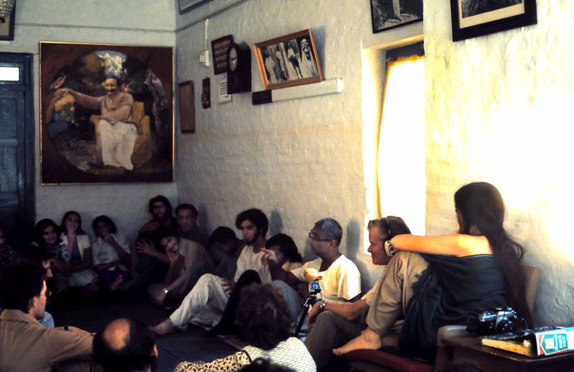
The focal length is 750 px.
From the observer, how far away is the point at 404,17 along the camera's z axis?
18.6 ft

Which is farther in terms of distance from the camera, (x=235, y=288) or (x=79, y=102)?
(x=79, y=102)

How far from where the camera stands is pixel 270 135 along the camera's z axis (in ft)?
25.0

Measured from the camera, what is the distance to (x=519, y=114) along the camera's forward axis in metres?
4.29

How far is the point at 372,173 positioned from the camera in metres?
6.23

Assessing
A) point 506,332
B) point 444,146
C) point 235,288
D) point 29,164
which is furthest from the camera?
point 29,164

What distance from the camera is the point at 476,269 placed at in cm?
425

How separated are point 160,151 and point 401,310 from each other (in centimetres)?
611

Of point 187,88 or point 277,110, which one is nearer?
point 277,110

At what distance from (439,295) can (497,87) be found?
1.26m

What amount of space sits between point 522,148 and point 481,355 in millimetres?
1214

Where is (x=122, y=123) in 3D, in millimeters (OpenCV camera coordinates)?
(-2170, -828, 9961)

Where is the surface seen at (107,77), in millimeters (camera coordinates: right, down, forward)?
(-2343, -1416, 9859)

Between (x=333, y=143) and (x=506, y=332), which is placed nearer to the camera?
(x=506, y=332)

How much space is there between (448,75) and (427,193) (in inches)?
30.7

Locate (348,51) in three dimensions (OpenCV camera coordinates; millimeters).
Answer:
(516, -1132, 6332)

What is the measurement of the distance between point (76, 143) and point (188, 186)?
1561mm

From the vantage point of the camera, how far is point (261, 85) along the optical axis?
25.4 feet

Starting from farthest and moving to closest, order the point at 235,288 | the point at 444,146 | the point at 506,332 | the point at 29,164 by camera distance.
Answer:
the point at 29,164
the point at 235,288
the point at 444,146
the point at 506,332

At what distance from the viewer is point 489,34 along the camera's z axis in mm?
4457

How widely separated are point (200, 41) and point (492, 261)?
5894mm

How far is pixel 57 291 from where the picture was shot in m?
8.69

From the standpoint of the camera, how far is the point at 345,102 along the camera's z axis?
6.39 metres
